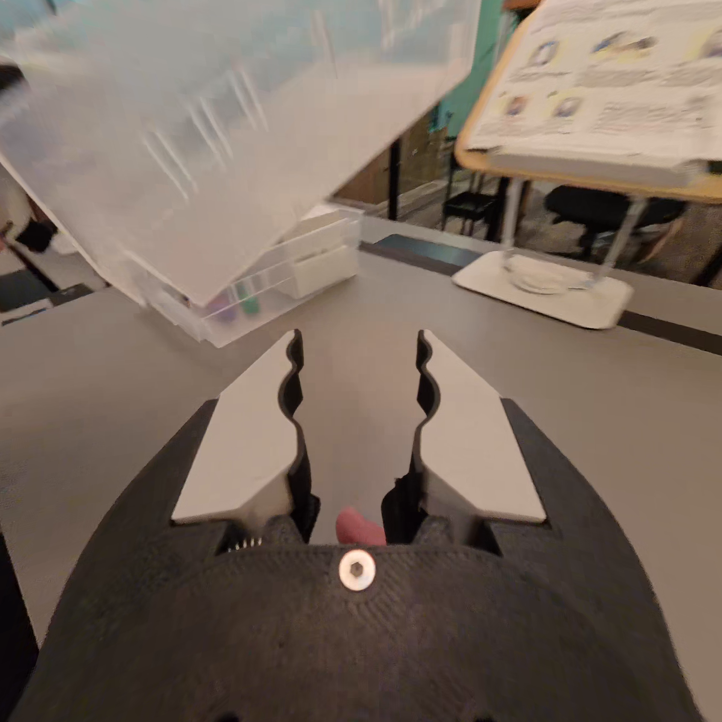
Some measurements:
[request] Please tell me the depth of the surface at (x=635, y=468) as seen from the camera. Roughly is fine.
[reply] Around 25 centimetres.
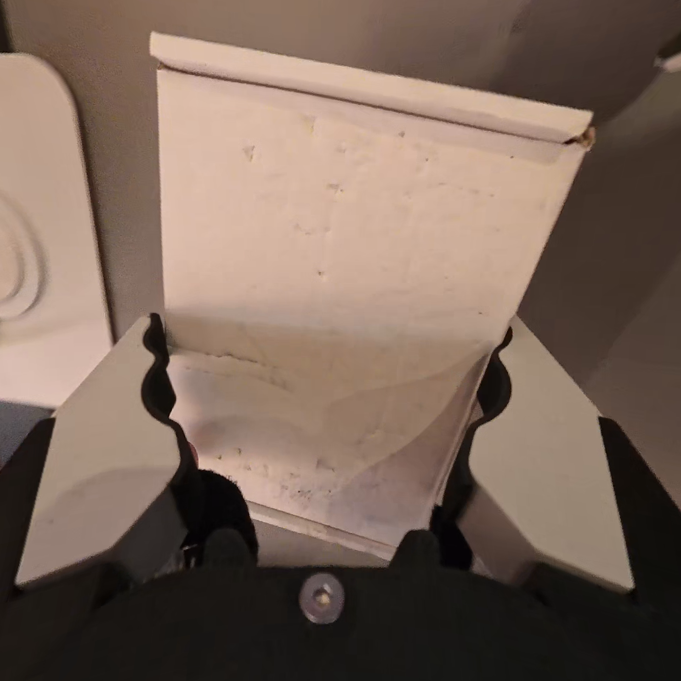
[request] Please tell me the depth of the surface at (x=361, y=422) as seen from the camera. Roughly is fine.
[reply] Around 12 centimetres.
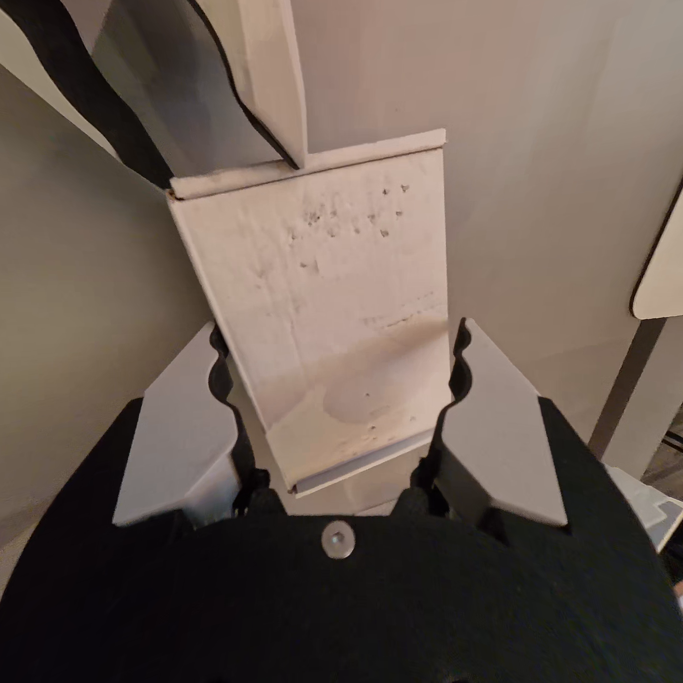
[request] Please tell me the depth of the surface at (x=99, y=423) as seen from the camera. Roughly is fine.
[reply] Around 16 centimetres.
